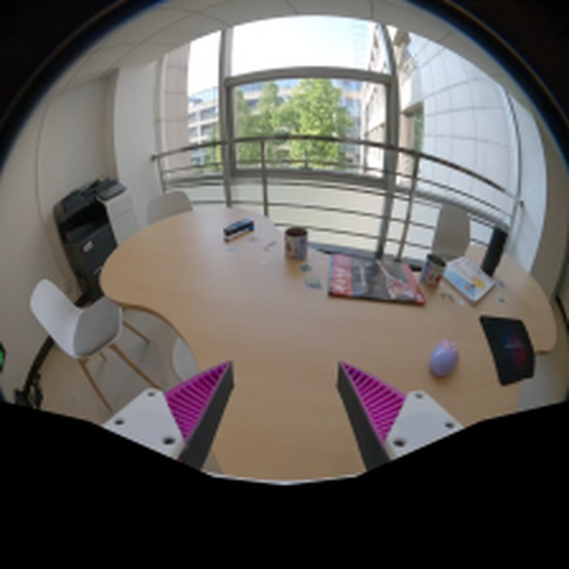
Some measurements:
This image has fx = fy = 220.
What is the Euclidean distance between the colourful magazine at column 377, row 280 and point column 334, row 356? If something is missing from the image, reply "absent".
About 29.4 centimeters.
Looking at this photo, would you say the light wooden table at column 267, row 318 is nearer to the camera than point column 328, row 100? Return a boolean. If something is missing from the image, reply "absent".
True
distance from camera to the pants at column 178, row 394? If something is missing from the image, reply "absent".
absent
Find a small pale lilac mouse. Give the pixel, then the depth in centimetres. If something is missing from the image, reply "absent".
column 445, row 361, 33.3 centimeters
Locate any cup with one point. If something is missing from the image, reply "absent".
column 295, row 245
